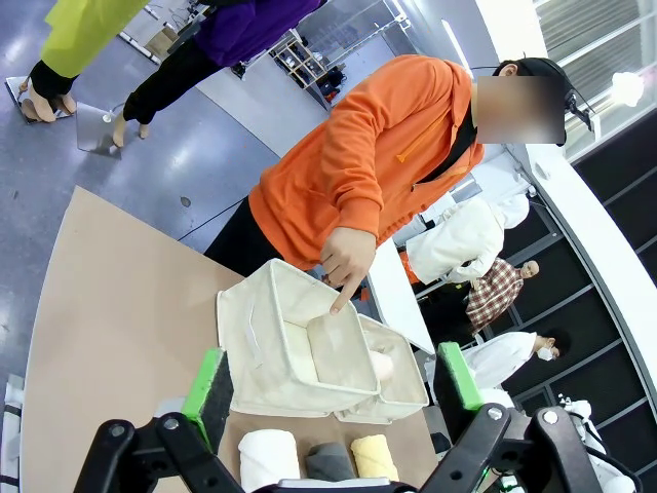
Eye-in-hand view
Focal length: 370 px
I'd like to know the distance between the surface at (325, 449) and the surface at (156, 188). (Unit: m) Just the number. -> 1.71
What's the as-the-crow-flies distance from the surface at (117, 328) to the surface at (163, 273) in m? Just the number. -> 0.15
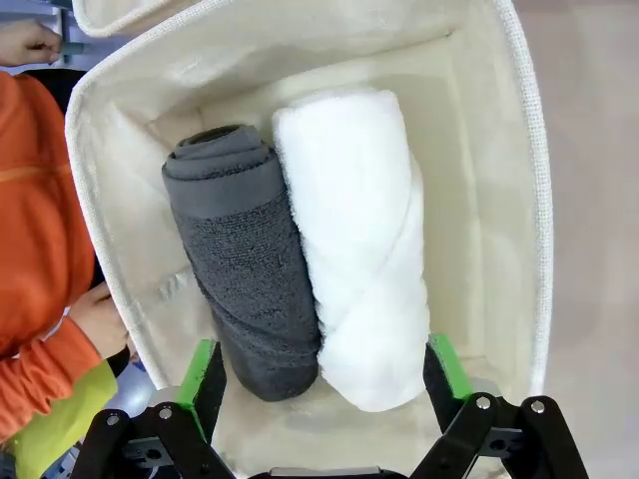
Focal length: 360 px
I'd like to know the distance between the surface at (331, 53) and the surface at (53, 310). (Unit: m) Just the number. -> 0.43
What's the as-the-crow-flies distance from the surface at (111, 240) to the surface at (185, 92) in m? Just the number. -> 0.10
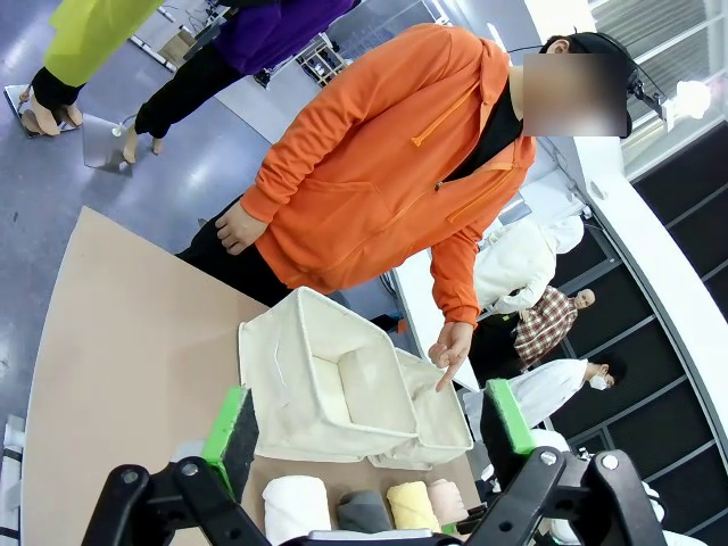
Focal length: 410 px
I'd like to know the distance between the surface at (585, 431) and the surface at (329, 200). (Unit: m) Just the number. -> 4.11
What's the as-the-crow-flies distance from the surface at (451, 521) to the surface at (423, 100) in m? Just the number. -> 0.85
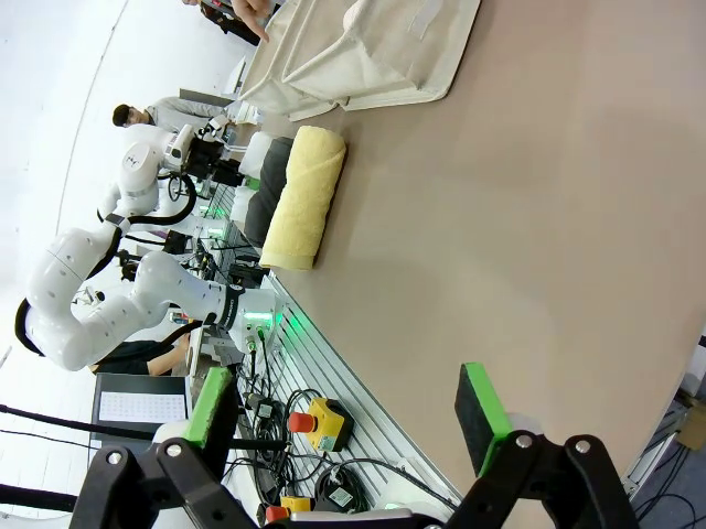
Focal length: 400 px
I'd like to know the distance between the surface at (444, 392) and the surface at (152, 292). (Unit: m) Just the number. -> 0.81
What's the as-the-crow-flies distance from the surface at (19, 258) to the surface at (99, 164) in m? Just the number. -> 1.77
